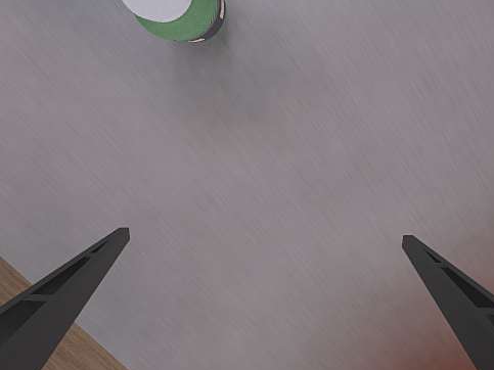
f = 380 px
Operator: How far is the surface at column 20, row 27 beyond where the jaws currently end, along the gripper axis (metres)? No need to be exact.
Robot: 0.16 metres
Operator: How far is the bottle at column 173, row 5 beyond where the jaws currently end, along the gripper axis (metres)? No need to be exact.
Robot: 0.03 metres
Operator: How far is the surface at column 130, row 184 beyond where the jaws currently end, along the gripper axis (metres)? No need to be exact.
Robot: 0.17 metres
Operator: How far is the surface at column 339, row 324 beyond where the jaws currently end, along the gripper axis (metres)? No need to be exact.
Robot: 0.18 metres
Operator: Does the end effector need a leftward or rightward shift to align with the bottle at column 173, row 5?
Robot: left
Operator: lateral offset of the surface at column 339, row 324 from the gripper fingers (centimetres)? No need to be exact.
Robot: right 7 centimetres
